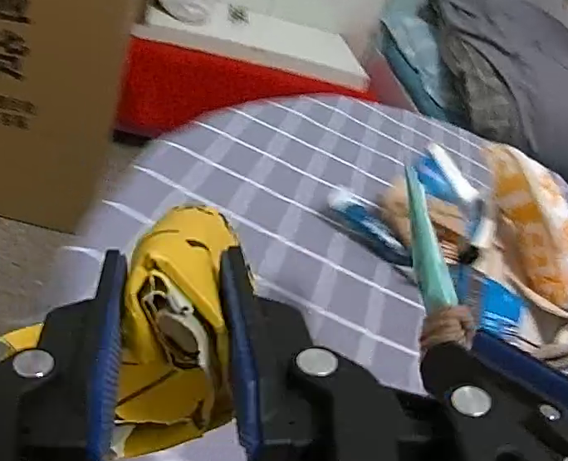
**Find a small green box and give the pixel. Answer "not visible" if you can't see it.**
not visible

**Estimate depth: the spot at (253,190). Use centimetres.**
Estimated at 33cm.

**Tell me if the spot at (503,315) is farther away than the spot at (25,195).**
no

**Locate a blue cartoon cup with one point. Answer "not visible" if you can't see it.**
not visible

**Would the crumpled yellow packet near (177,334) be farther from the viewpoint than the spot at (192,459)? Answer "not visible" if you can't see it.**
no

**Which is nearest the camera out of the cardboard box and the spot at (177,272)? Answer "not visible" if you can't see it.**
The closer one is the spot at (177,272).

